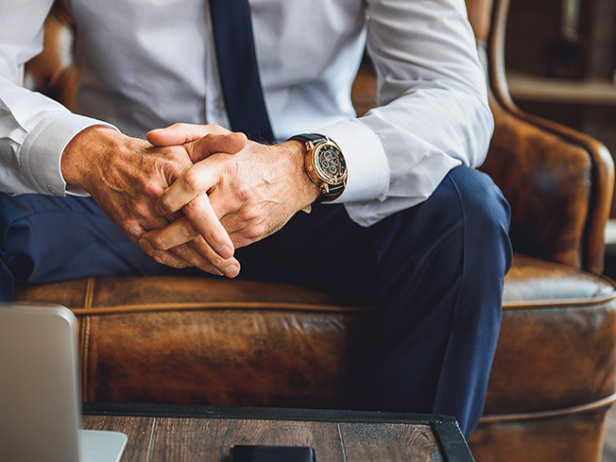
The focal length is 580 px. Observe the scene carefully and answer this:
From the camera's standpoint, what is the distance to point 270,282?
0.92 m

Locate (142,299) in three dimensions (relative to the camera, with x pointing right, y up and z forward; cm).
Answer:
(-24, -10, 83)

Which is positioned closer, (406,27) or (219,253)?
(219,253)

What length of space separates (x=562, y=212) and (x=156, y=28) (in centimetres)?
74

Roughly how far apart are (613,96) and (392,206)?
148 centimetres

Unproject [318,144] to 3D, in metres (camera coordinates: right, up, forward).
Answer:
(0.01, 0.11, 0.76)

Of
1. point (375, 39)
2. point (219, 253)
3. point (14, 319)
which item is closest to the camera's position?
point (14, 319)

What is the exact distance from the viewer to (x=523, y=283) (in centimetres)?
88

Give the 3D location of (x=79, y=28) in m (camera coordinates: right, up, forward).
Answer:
(-0.38, 0.34, 0.96)

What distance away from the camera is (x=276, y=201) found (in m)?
0.74

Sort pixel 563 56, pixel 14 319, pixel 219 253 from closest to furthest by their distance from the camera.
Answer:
pixel 14 319, pixel 219 253, pixel 563 56

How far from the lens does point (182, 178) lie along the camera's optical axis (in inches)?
25.6

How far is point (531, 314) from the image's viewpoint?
2.83 feet

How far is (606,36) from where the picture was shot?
7.18 ft

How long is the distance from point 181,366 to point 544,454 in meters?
0.59

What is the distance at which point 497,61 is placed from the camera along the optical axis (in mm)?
1311

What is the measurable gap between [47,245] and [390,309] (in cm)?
50

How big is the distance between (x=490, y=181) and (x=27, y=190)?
2.06 feet

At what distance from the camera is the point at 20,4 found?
3.00ft

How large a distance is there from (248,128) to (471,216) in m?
0.40

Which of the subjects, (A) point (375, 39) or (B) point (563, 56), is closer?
(A) point (375, 39)

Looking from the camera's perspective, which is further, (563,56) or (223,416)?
(563,56)

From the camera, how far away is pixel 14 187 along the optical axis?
30.5 inches
